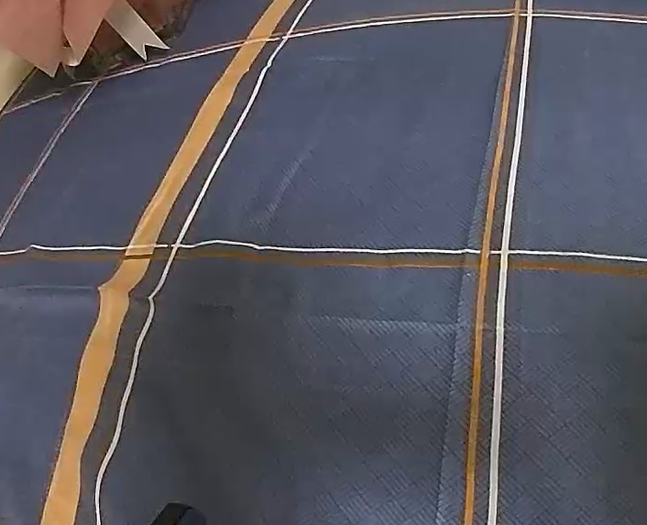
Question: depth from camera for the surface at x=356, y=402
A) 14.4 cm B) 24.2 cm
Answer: B) 24.2 cm

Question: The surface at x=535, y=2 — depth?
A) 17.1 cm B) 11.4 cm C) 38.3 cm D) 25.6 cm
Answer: C) 38.3 cm

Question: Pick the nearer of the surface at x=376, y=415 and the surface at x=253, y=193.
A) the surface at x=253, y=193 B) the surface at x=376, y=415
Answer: B) the surface at x=376, y=415

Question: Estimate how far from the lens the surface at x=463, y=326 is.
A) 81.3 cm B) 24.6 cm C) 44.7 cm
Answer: B) 24.6 cm

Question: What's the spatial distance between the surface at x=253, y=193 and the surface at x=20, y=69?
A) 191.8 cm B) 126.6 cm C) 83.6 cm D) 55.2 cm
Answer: D) 55.2 cm

